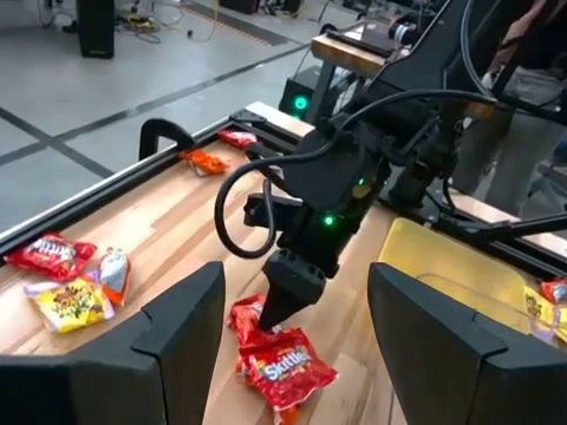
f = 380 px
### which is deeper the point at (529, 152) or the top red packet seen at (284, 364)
The point at (529, 152).

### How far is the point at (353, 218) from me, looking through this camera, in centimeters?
Around 37.5 cm.

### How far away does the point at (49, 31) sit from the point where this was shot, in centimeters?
Around 331.0 cm.

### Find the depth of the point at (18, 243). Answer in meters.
Around 0.416 m.

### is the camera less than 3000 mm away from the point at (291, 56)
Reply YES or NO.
NO.

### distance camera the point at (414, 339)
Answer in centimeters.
Around 8.1 cm.

